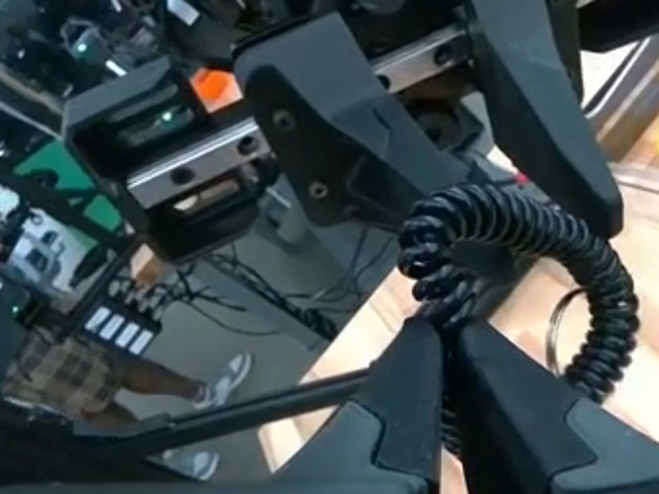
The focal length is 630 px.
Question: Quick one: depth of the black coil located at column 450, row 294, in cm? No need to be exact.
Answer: About 10cm

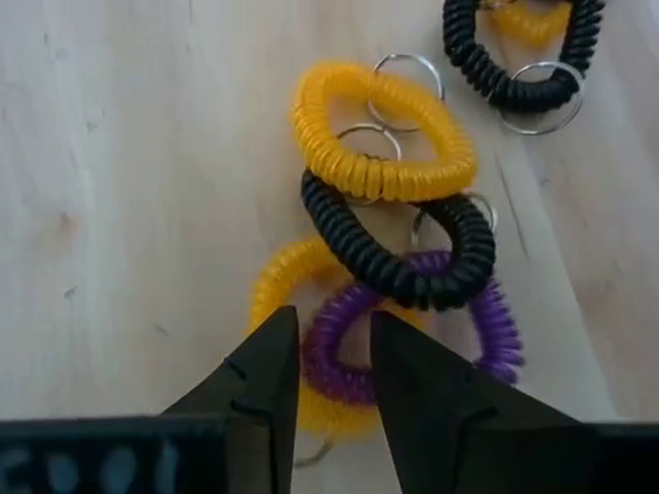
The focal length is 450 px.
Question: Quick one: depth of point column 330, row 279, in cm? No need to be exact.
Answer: About 12cm

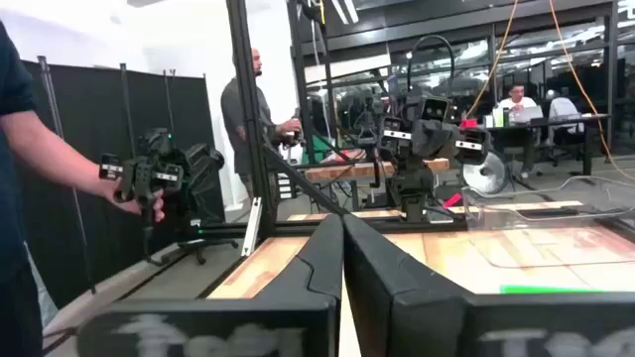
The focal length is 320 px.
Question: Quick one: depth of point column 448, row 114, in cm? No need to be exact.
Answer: About 56cm

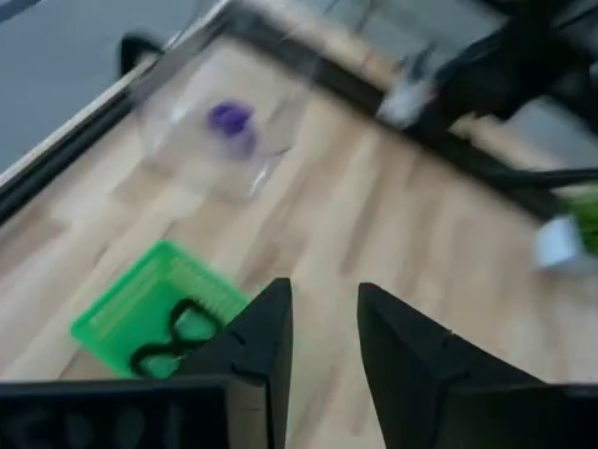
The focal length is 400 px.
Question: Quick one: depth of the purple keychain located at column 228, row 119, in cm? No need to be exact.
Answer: About 52cm

